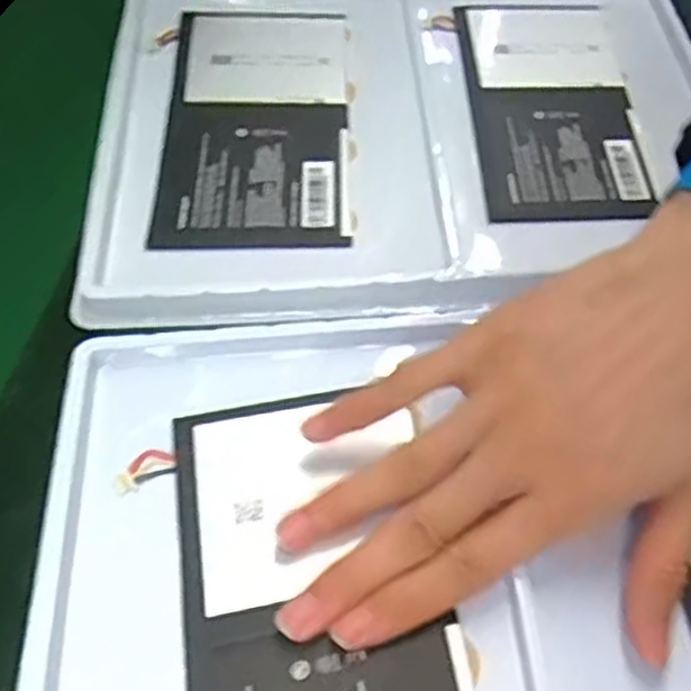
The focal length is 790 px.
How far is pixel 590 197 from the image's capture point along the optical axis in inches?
14.65

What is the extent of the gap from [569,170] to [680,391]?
17.4 cm

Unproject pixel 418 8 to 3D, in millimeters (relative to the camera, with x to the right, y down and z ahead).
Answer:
(43, -198, 451)

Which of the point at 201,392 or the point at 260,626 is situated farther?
the point at 201,392

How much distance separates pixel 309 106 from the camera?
1.353 ft

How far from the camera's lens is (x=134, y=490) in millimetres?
304

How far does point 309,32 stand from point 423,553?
306 mm

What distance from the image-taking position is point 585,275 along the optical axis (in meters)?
0.262

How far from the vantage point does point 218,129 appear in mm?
401

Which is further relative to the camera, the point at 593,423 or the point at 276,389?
the point at 276,389

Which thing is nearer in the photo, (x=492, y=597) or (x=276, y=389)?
(x=492, y=597)

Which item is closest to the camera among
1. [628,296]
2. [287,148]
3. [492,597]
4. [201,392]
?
[628,296]

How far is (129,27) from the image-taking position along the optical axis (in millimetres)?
444

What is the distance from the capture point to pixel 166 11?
1.480 ft

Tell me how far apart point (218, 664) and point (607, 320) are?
16.9 cm

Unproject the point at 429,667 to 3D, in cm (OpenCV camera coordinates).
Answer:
(2.9, 10.6, 26.6)

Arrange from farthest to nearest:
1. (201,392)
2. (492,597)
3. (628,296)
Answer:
1. (201,392)
2. (492,597)
3. (628,296)

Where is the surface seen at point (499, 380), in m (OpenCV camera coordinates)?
(0.053, 0.012, 0.266)

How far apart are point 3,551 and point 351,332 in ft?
0.484

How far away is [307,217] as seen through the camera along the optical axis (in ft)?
1.209

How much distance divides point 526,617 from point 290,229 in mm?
195

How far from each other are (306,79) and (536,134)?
128 millimetres

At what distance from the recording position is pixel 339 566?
0.888ft
